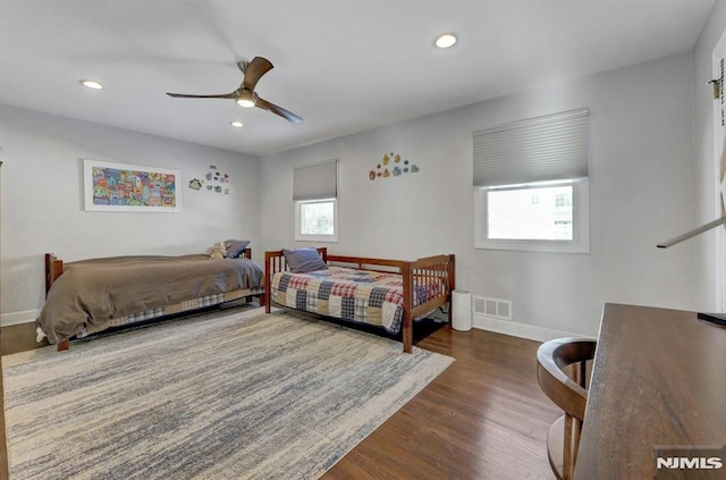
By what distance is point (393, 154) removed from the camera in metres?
3.75

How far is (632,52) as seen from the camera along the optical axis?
2.24 meters

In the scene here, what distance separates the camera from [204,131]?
404cm

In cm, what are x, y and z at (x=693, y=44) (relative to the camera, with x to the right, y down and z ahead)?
(231, -136, 214)

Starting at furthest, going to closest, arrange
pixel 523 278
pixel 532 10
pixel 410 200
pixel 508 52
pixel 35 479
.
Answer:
1. pixel 410 200
2. pixel 523 278
3. pixel 508 52
4. pixel 532 10
5. pixel 35 479

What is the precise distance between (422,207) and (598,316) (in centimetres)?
189

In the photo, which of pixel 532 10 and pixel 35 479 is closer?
pixel 35 479

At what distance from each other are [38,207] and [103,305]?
1732 millimetres

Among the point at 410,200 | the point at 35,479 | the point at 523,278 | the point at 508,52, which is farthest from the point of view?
the point at 410,200

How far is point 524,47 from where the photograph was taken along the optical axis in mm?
2182

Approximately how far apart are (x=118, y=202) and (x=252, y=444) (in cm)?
382

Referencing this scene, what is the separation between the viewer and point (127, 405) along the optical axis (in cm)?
182

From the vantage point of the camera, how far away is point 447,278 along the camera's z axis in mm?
3260

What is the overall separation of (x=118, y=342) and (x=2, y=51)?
2388mm

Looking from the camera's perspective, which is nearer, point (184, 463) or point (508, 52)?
point (184, 463)

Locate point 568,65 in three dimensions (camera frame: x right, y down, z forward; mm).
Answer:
(1624, -1378, 2420)

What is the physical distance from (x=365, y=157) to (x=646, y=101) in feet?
8.86

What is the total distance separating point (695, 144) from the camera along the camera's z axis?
2.14 meters

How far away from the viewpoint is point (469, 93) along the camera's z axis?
9.59 feet

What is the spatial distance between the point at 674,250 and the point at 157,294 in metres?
4.49

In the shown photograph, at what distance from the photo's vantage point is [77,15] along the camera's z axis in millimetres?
1881

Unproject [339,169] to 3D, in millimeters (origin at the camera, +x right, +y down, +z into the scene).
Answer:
(-325, -983, 4289)

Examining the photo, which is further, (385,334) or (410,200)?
(410,200)
